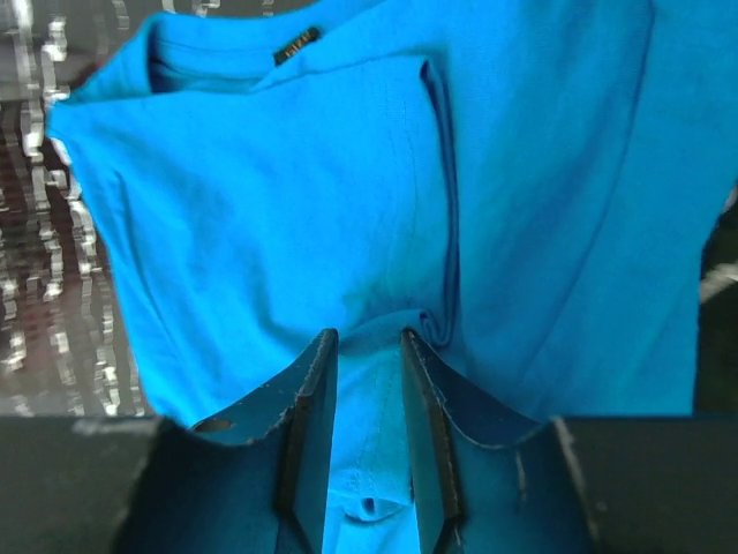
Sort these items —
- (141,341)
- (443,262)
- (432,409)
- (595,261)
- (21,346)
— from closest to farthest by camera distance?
(432,409), (595,261), (443,262), (141,341), (21,346)

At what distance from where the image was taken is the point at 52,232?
0.971 ft

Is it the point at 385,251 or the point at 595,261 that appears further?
the point at 385,251

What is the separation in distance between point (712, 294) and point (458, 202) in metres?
0.070

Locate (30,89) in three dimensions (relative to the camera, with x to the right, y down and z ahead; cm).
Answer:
(-21.3, -11.9, 27.7)

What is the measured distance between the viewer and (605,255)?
124 millimetres

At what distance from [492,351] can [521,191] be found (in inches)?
1.91

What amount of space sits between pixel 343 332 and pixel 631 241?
0.099m

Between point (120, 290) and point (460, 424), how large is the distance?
218 millimetres

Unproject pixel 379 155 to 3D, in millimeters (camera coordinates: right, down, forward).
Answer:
(2, -43, 152)

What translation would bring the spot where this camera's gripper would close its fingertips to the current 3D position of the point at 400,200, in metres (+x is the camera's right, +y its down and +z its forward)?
(0.011, -0.047, 0.001)

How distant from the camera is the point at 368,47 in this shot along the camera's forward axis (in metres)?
0.147

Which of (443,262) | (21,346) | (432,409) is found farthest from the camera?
(21,346)

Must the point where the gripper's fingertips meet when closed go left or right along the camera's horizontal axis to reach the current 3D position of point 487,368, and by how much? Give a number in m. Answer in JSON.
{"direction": "right", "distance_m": 0.037}

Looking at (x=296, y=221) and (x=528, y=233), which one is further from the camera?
(x=296, y=221)

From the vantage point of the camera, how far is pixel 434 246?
0.147m

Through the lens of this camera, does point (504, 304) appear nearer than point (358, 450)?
Yes

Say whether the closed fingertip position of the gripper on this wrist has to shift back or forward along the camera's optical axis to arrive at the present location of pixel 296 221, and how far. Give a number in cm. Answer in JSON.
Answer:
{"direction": "forward", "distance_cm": 2.3}

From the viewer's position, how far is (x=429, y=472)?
0.079 metres

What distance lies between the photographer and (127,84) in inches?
8.13

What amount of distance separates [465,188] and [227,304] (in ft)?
0.374

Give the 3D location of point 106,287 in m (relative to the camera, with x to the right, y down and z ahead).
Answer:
(-0.160, 0.004, 0.268)

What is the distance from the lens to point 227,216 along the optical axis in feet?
0.617

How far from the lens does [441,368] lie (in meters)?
0.108

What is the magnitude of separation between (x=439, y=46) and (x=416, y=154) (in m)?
0.032

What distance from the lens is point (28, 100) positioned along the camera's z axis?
28.2 cm

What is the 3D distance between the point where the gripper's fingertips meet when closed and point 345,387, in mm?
26
